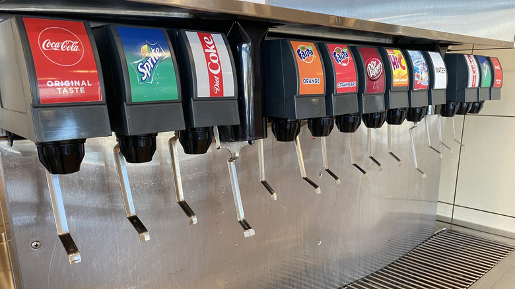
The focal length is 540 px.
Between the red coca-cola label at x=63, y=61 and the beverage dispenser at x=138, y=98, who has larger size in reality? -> beverage dispenser
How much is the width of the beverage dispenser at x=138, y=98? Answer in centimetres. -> 8.5
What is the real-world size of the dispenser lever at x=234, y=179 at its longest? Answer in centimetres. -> 17.8
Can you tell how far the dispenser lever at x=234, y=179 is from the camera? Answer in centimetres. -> 85.7
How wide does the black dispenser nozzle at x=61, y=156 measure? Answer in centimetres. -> 4.9
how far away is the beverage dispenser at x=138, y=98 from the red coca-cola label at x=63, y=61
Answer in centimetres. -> 9.1
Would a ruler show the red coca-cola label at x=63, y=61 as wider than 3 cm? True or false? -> True.
